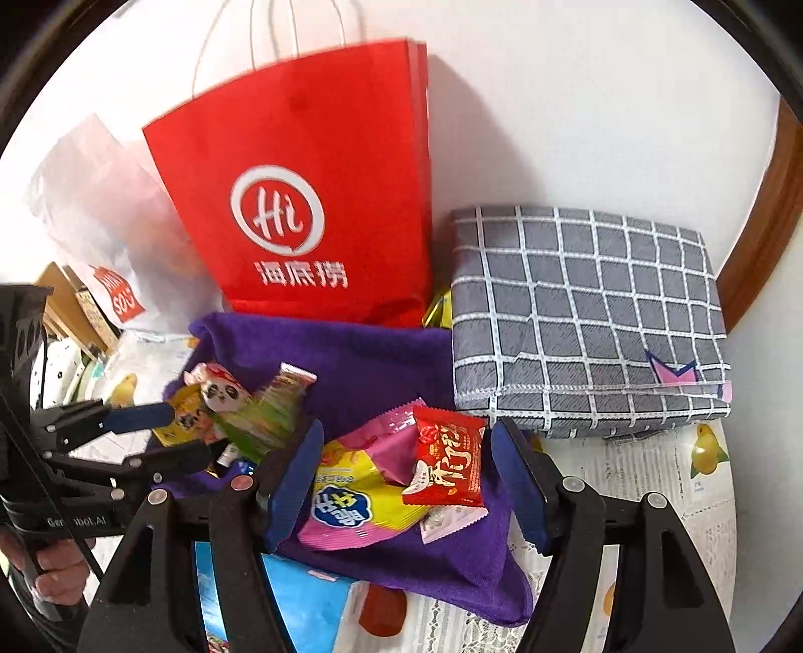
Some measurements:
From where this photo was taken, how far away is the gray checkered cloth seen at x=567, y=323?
9.8 in
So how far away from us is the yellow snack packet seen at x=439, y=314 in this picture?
11.6 in
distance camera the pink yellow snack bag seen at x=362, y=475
6.7 in
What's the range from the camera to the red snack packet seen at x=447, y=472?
6.8 in
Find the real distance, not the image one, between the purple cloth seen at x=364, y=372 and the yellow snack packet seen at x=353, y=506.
5.7 in
